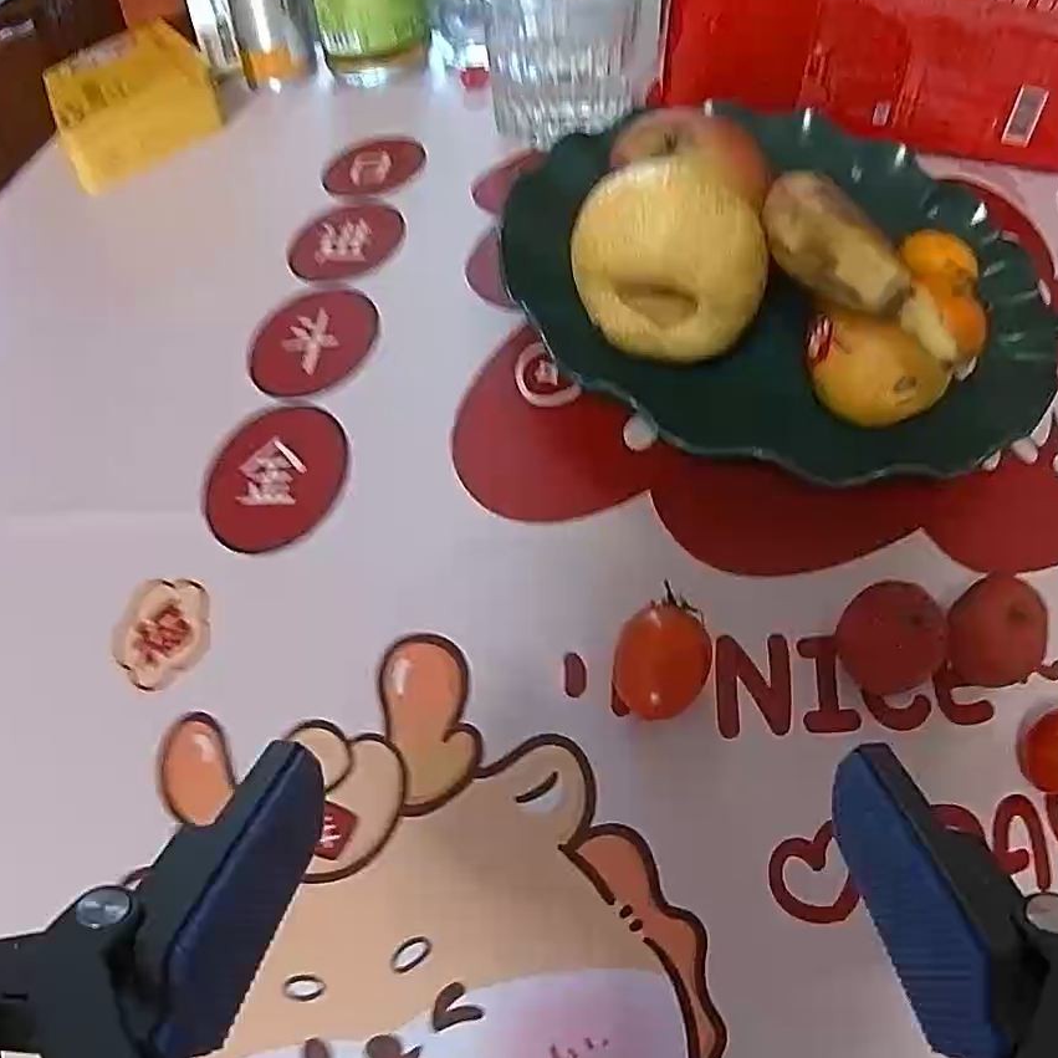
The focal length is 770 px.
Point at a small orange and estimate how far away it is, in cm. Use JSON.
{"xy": [935, 257], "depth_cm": 27.3}
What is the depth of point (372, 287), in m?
0.303
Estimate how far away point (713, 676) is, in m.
0.218
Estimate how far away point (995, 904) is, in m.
0.072
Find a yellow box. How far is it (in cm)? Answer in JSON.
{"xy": [134, 95], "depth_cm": 34.0}
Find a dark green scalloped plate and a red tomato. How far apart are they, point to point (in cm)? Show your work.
Dark green scalloped plate: pixel (742, 403), depth ≈ 25.7 cm
Red tomato: pixel (667, 644), depth ≈ 19.8 cm
Gap across the image ≈ 8.3 cm
Depth gap = 25.7 − 19.8 = 5.9 cm
Total distance = √(gap across the image² + depth gap²) = √(8.3² + 5.9²) = 10.2 cm
